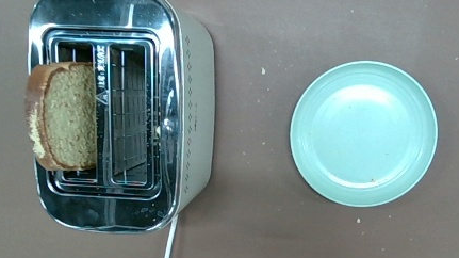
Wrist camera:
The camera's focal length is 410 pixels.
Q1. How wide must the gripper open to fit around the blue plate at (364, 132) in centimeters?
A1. 19.7 cm

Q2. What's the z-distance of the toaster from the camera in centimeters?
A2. 39.3 cm

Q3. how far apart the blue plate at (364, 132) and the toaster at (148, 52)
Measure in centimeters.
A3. 30.9 cm

